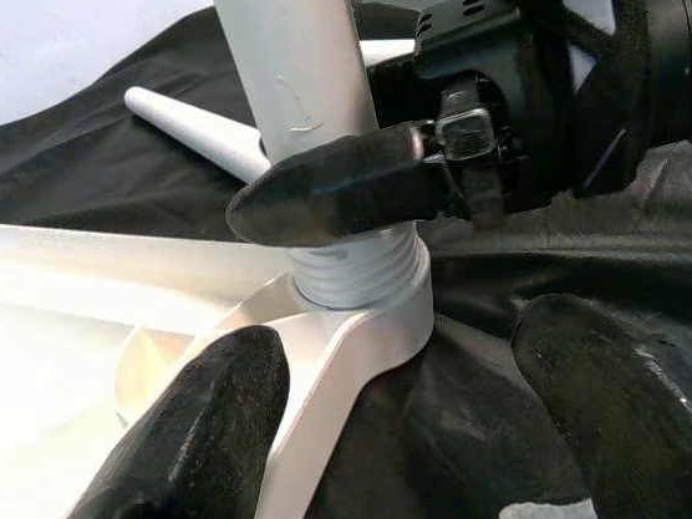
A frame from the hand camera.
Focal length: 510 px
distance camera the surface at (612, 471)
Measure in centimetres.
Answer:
About 7.0 centimetres.
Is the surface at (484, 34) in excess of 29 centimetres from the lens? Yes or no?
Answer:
No.
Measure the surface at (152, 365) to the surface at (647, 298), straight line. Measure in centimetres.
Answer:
About 18.9 centimetres.
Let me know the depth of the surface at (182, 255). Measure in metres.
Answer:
About 0.220 metres.
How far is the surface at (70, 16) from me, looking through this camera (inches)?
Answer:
About 23.6 inches.
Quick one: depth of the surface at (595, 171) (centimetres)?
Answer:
About 12.1 centimetres.
